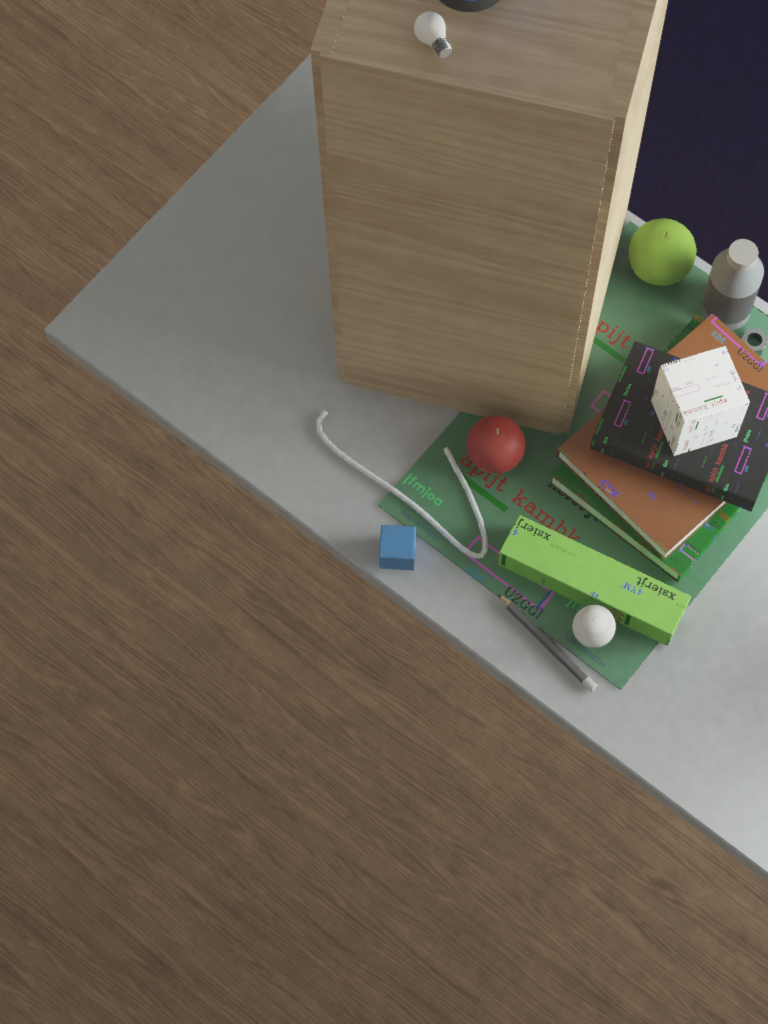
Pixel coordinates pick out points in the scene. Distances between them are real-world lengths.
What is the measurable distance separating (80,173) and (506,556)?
1.586 metres

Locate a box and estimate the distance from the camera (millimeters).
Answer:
[699, 400], 1886 millimeters

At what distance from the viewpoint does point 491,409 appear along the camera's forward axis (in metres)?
2.028

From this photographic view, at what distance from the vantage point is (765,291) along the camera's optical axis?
2.578 meters

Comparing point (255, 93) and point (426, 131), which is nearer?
point (426, 131)

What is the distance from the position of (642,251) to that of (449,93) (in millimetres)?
586

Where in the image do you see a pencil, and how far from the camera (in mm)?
(548, 644), 1945 mm

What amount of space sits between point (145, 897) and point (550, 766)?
2.045 feet

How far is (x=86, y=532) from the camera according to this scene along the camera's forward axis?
302.9 centimetres

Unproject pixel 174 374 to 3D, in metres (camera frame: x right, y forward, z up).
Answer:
(-0.224, 2.076, 0.147)

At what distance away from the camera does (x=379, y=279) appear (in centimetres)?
183.1

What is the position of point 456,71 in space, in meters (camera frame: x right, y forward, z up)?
(0.056, 1.510, 0.343)

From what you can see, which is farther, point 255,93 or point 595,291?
point 255,93

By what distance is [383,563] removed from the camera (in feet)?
6.478

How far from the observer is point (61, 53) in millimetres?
3361

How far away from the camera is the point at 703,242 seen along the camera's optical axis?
258.7 centimetres

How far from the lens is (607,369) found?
6.785 ft

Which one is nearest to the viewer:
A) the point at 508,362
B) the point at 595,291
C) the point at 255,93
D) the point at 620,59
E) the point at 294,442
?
the point at 620,59

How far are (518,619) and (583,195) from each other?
51.5 centimetres
